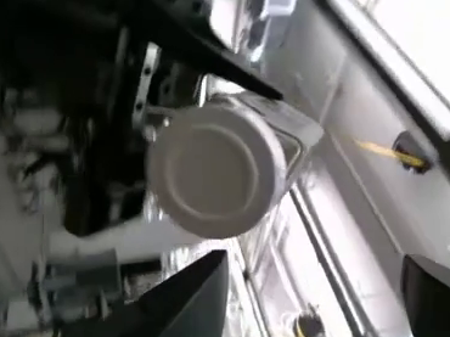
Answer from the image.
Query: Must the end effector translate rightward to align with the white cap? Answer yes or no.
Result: no
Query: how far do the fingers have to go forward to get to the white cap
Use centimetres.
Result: approximately 2.6 cm
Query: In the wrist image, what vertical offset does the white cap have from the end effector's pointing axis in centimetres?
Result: up 2.0 cm
